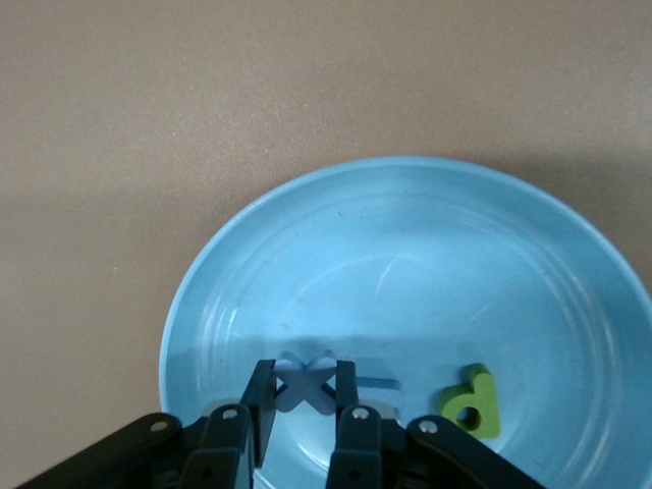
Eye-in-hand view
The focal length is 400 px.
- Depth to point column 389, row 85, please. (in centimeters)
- approx. 15.8 cm
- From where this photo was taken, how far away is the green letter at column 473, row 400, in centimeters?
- approx. 16.8 cm
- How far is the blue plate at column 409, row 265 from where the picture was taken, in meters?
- approx. 0.168 m
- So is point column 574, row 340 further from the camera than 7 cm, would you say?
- yes
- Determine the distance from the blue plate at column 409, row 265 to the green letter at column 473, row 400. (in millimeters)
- approx. 64 mm
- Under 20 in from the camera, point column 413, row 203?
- yes
